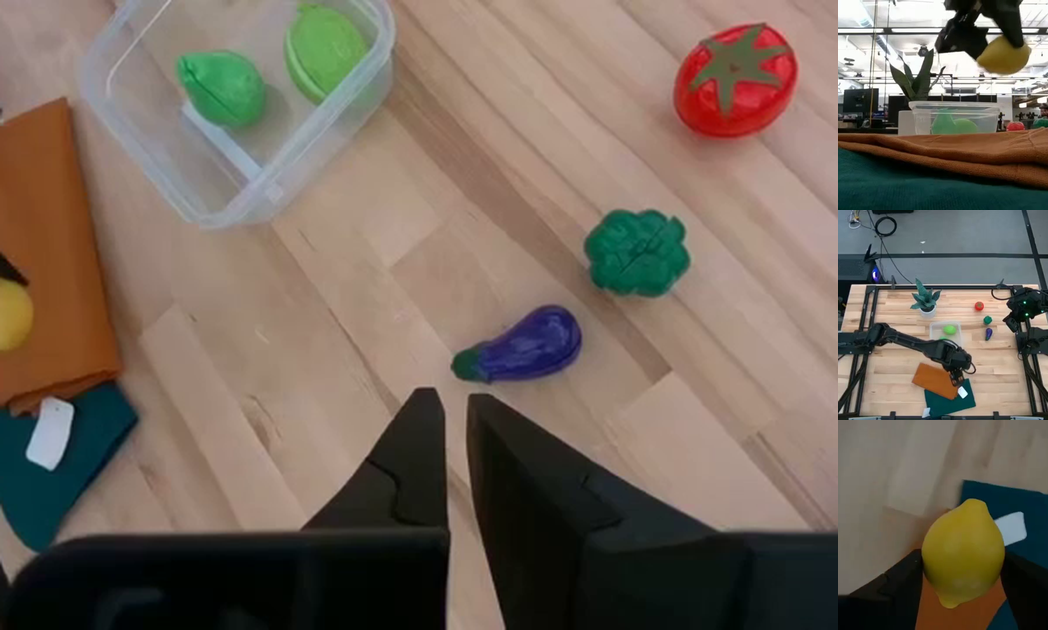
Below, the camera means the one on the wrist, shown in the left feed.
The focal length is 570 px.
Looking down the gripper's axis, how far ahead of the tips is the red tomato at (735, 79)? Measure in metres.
0.205 m

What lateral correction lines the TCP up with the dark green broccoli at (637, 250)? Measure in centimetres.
right 10.9 cm

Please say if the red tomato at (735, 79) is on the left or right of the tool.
right

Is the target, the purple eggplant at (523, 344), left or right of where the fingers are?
right

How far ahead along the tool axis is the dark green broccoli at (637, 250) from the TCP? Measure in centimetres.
17.4 cm

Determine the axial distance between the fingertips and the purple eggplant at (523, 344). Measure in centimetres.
18.9 cm

